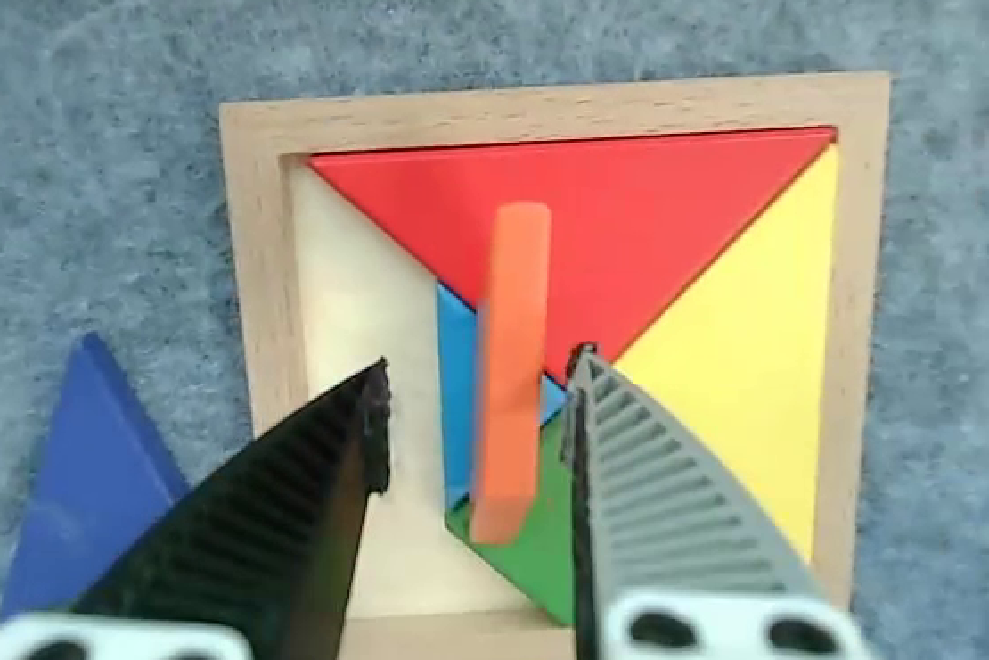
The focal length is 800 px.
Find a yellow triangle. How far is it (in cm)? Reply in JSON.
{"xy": [731, 357], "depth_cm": 15.6}
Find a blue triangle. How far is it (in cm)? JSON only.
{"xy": [109, 478], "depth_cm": 15.9}
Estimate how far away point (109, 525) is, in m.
0.161
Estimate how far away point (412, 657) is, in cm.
17.2
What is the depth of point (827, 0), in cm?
15.0
